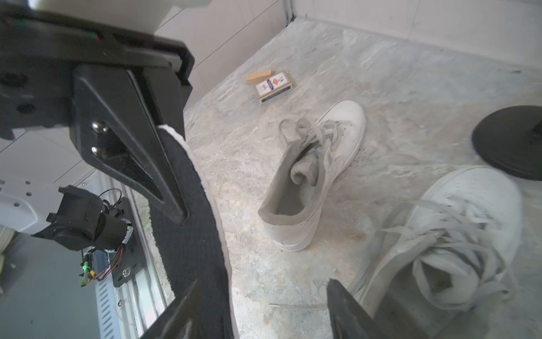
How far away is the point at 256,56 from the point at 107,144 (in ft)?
2.11

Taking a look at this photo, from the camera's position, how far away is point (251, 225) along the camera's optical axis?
0.36 m

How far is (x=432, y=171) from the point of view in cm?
30.2

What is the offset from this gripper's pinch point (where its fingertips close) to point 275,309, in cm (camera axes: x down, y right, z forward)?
(13.0, 1.8, 18.9)

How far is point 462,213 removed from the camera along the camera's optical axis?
20.3cm

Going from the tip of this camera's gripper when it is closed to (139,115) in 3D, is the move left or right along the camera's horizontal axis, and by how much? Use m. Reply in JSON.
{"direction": "left", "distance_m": 0.065}

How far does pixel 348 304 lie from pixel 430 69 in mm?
515

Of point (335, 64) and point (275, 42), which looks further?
point (275, 42)

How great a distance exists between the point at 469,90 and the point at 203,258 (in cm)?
51.3

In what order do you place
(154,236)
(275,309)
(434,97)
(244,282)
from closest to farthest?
1. (154,236)
2. (275,309)
3. (244,282)
4. (434,97)

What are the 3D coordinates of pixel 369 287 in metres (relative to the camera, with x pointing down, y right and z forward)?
(0.100, 0.106, 0.188)

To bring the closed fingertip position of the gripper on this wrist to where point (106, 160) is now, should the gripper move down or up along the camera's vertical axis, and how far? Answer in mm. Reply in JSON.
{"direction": "up", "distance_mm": 62}

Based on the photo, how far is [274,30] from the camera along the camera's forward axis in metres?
0.70

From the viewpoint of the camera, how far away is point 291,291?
0.29 m

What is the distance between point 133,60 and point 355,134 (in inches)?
13.89

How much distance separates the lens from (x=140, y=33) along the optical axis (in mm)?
115

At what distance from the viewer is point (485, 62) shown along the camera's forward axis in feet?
1.18

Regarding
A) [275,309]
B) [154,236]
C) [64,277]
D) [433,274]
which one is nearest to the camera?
[154,236]

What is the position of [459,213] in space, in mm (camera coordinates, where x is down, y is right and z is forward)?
(33, 209, 201)

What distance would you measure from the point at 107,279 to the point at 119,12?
1.581 feet

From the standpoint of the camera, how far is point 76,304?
39.8 centimetres

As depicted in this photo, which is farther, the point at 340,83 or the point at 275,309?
the point at 340,83

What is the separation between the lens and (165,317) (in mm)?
69

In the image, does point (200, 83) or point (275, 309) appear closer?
point (275, 309)

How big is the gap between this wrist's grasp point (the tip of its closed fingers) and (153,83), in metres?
0.12

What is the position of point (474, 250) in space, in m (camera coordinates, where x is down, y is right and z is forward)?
(0.056, 0.183, 0.163)

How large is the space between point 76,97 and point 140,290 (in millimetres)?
388
